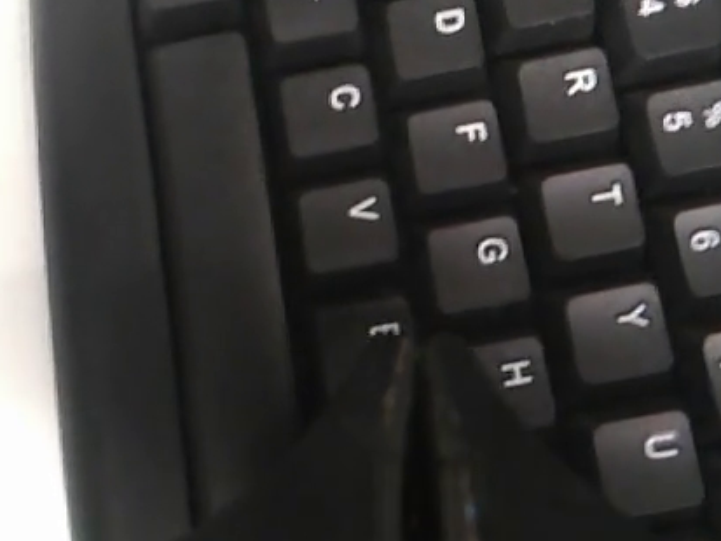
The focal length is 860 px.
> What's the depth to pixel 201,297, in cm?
approx. 13.5 centimetres
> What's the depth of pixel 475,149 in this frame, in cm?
approx. 13.3 centimetres
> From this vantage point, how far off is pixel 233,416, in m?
approx. 0.133 metres
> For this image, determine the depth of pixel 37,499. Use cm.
approx. 14.8 centimetres
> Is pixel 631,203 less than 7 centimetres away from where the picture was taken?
no
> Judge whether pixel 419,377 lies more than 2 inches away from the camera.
yes
